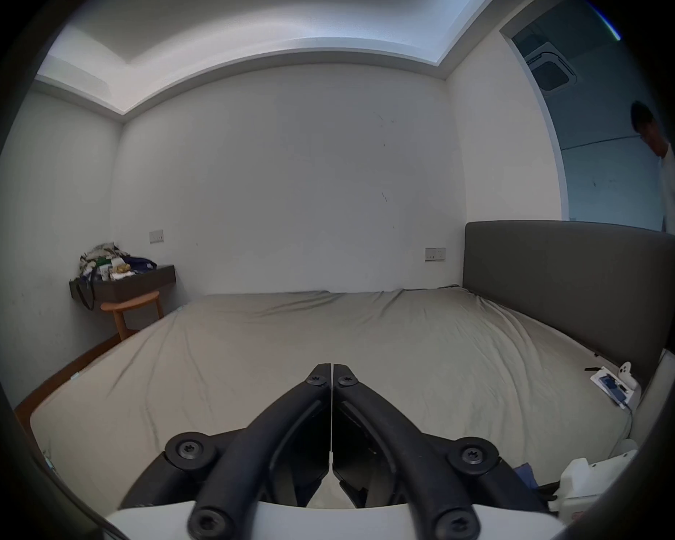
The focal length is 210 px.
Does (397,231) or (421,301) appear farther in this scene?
(397,231)

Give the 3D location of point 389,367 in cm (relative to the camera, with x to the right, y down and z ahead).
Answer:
(16.3, 29.9, 57.9)

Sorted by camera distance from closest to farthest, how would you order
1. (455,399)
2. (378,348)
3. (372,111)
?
(455,399) < (378,348) < (372,111)

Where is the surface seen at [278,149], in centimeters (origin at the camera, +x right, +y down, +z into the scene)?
(-40.6, -83.5, 123.5)

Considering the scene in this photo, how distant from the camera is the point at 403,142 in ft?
4.16

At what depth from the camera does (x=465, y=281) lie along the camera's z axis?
1.38 m

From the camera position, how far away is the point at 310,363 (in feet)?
2.02

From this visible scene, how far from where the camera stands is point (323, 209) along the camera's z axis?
1.32m

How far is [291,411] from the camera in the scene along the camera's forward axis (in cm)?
6.3

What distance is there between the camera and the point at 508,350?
556mm

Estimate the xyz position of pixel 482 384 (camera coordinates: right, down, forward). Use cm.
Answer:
(41.2, 32.1, 43.0)

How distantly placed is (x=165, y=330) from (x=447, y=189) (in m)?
1.96

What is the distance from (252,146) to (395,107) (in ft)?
3.60

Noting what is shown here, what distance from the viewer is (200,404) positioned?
37.5 centimetres

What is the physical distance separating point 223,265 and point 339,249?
842 millimetres

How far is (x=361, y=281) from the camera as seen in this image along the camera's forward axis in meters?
1.41

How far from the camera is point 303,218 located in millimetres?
1323

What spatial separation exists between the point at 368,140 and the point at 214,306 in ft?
4.91

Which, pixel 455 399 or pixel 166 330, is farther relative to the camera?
pixel 166 330

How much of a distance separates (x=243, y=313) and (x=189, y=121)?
1641 millimetres

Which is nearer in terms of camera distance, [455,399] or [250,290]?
[455,399]

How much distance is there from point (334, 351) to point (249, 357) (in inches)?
11.74

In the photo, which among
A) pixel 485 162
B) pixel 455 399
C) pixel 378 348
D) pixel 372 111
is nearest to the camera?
pixel 455 399
